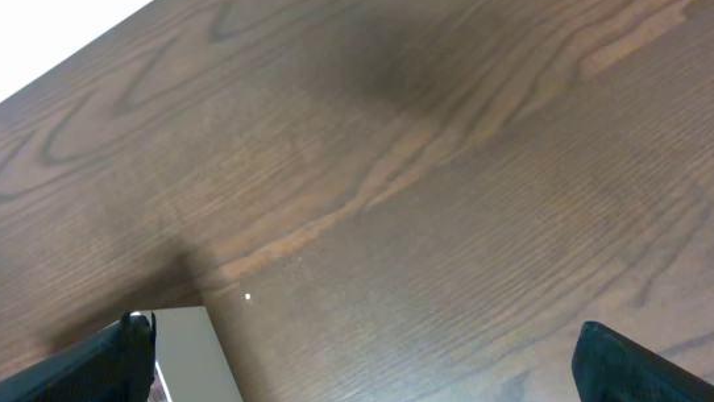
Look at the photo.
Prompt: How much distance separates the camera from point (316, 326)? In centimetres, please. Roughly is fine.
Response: 38 centimetres, roughly.

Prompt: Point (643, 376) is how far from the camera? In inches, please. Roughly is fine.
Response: Maybe 3 inches.

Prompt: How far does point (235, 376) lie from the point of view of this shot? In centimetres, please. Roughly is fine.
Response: The camera is 39 centimetres from point (235, 376).

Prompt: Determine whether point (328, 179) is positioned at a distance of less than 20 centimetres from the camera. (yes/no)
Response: no

